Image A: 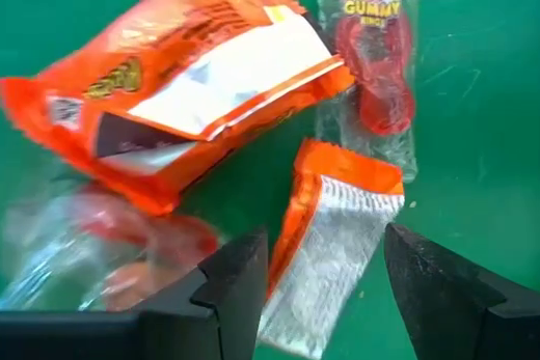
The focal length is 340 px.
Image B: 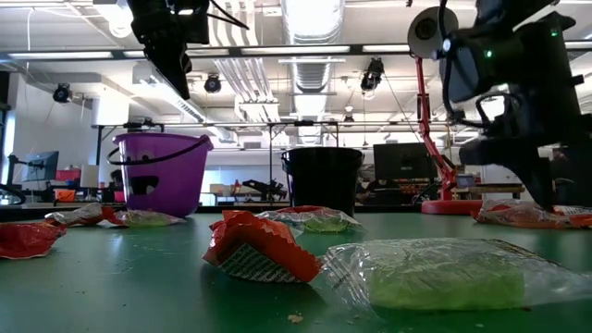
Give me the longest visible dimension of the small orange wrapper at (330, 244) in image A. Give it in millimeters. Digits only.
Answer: 74
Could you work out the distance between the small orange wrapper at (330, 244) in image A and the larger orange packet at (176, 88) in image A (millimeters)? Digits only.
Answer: 66
